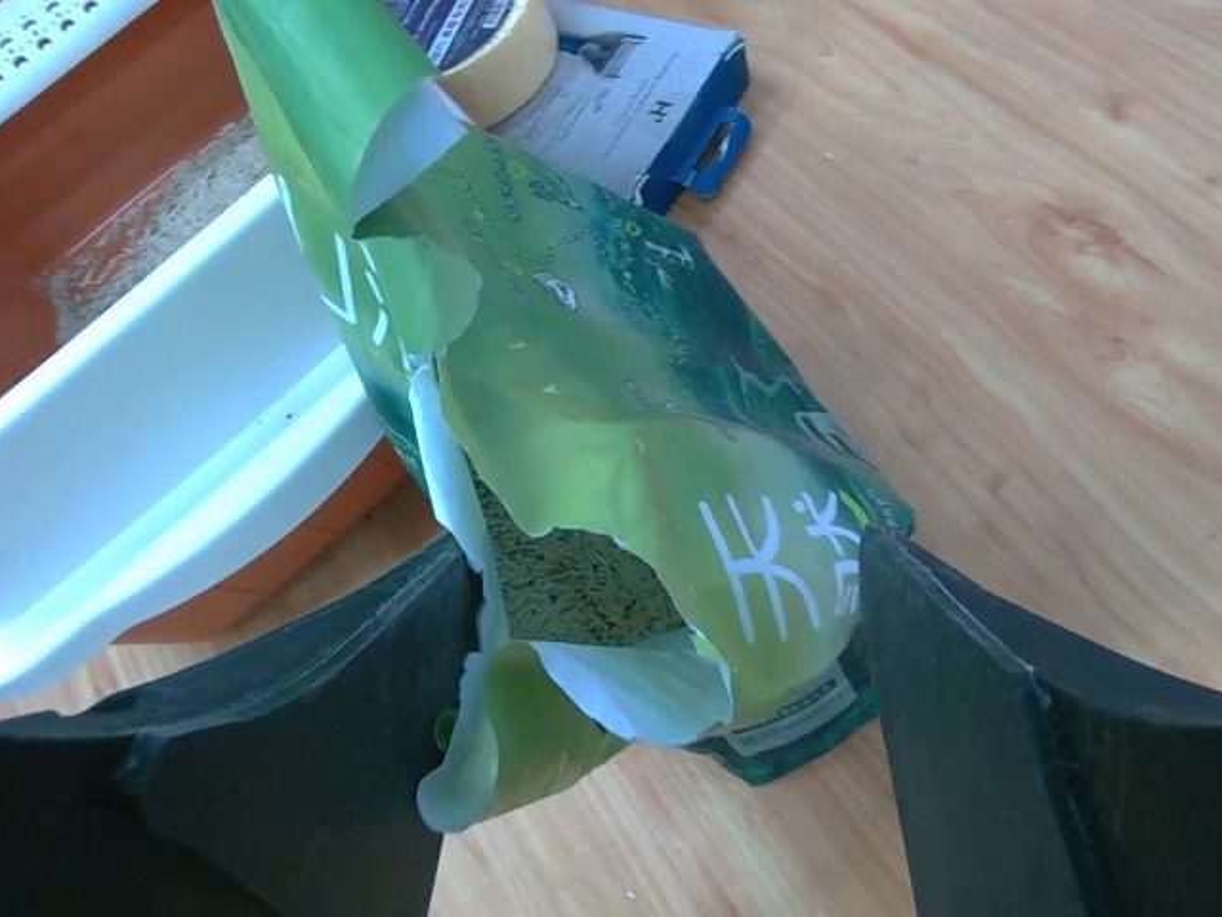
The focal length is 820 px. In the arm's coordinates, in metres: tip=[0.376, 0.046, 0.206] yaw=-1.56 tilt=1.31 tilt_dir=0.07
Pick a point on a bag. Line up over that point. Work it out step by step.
Bag: pixel (655, 491)
Where the gripper would land: (640, 553)
Error right in the picture ≈ 0.005 m
Error up in the picture ≈ 0.007 m
Picture right, in the arm's axes = (cos(yaw), sin(yaw)) = (cos(-1.56), sin(-1.56)) = (0.011, -1.000)
Picture up, in the arm's axes = (-sin(yaw), cos(yaw)) = (1.000, 0.011)
Move = error right × picture right + error up × picture up = 0.005 × (0.011, -1.000) + 0.007 × (1.000, 0.011) = (0.007, -0.005) m
New position = tip + move = (0.376, 0.046) + (0.007, -0.005) = (0.383, 0.041) m
Length of the move = √(0.007² + (-0.005)²) = 0.009 m
Lined up before moving (within 0.02 m)? 0.009 < 0.02, so yes
